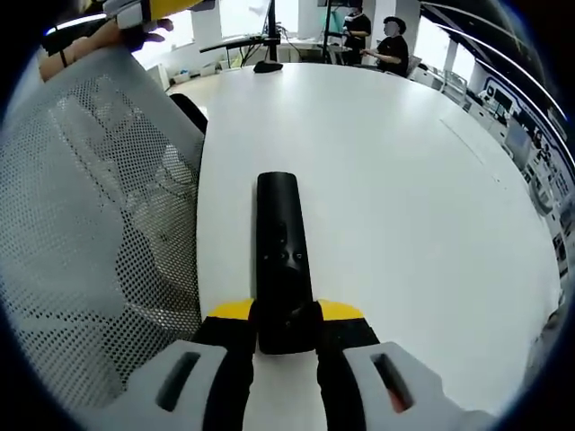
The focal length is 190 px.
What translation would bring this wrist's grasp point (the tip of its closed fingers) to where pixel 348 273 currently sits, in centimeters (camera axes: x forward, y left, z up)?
(0.6, -3.6, 1.1)

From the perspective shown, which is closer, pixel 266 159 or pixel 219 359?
pixel 219 359

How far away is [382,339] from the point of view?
0.336 ft

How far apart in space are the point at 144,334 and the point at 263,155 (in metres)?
0.214

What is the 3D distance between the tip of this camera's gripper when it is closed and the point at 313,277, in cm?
1.4

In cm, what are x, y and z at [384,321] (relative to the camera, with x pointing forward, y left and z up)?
(11.1, -7.4, -7.9)

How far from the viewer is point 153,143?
161 millimetres

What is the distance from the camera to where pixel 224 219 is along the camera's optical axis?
0.528 feet

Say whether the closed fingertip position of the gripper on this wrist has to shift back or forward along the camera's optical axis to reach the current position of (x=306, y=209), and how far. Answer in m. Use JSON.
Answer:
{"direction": "forward", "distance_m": 0.040}

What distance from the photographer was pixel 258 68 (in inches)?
17.26

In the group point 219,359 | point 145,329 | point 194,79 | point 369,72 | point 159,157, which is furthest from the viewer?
point 194,79

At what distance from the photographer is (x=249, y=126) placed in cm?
25.1

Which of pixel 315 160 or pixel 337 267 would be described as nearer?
pixel 337 267

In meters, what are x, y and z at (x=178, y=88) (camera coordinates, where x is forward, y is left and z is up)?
(2.614, 2.089, 2.465)

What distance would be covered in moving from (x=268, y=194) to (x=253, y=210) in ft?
0.083

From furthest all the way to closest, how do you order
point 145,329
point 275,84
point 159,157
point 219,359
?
point 275,84
point 159,157
point 145,329
point 219,359

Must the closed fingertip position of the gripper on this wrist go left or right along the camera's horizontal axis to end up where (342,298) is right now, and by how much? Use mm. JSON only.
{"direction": "right", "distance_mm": 30}

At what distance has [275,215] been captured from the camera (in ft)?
0.454

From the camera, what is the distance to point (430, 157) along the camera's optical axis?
0.736 feet

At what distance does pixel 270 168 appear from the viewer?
0.197 m

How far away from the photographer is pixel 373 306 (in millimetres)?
118

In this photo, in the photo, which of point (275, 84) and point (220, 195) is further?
point (275, 84)

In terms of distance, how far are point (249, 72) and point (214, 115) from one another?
0.344m

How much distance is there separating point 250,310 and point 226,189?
0.403 ft

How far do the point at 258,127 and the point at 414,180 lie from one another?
0.222 meters

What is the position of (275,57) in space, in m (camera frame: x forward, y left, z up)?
(0.673, 0.051, 0.762)

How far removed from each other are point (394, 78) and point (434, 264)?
0.862m
